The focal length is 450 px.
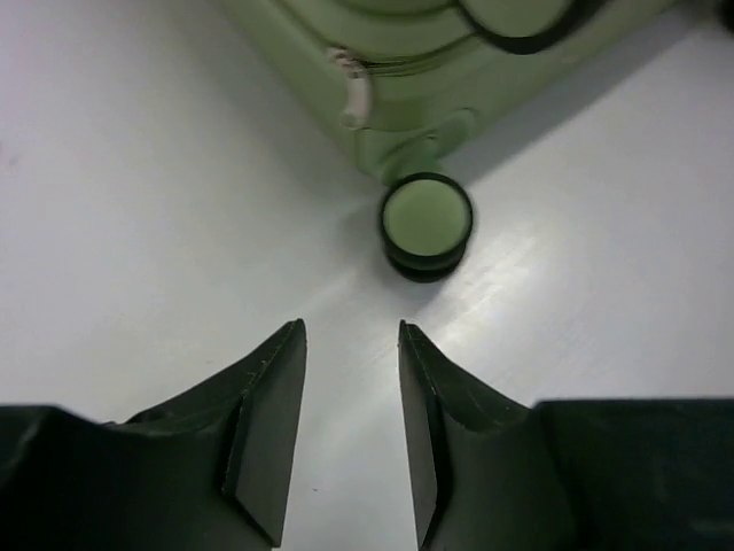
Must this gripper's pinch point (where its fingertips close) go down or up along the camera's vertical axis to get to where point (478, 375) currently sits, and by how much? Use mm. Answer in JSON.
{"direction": "down", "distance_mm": 40}

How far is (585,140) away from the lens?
1.041 ft

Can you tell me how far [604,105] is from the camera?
327 mm

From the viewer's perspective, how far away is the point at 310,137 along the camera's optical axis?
1.057 feet

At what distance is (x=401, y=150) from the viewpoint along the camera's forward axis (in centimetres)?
25.9

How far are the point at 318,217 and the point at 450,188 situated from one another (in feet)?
0.302

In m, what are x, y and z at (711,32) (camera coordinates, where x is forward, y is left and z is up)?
(0.348, -0.265, 0.189)

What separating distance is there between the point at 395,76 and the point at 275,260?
0.141 m

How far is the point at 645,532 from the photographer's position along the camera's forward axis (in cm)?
2.9

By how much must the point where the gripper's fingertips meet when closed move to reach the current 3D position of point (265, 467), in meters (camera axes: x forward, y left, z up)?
(-0.056, 0.015, -0.022)

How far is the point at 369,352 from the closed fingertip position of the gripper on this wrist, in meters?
0.124

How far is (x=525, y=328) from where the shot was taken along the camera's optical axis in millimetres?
273

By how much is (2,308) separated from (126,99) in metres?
0.170

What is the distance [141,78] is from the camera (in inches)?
13.45

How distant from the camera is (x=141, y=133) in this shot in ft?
1.067

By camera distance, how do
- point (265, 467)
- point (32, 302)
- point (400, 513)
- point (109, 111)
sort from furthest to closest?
point (109, 111) > point (32, 302) > point (400, 513) > point (265, 467)

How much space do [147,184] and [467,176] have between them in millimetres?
222

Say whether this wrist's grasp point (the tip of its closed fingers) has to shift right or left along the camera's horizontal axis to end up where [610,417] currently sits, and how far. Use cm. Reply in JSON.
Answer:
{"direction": "right", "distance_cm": 2.5}

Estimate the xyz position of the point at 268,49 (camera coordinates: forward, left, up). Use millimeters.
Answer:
(319, 73, 162)

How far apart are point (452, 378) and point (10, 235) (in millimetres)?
334

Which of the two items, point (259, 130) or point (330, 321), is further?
point (259, 130)

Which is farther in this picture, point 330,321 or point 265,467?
point 330,321

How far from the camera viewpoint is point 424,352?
112mm

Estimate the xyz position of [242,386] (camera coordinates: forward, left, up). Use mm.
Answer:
(90, 26, -22)

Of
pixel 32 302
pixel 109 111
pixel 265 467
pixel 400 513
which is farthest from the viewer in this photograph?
pixel 109 111

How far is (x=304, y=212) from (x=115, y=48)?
215 millimetres
